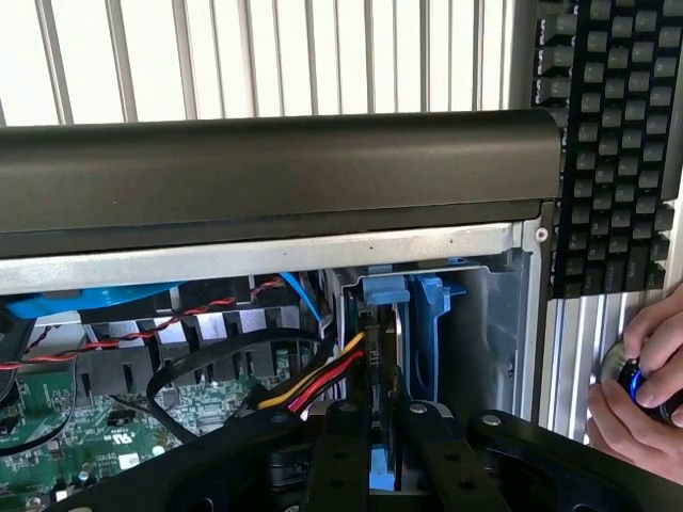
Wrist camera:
1. I'd like the distance from the camera to the spot at pixel 574,450. (Unit: inches) Number only.
3.5
2. How far does the computer case at 268,172 lie from the point of view of this shot (inches)? Number only.
5.0
3. Which is nearer to the camera, would you say: the disk at 378,361 or the spot at pixel 31,104?
disk at 378,361
4. how far apart the disk at 378,361 and the computer case at 268,172
(Unit: inches) Number only.
3.3
5. I want to know how far the spot at pixel 170,330 is from the spot at pixel 387,329. (Unit: inches) Number only.
4.4
6. From the camera, how far is the spot at pixel 170,330 (inches)? Number only.
8.2
7. For this photo, is the spot at pixel 387,329 or the spot at pixel 291,173 closer to the camera?
spot at pixel 291,173
8. I need to know which of the spot at pixel 376,66 and the spot at pixel 255,340 is farther from the camera.
spot at pixel 376,66
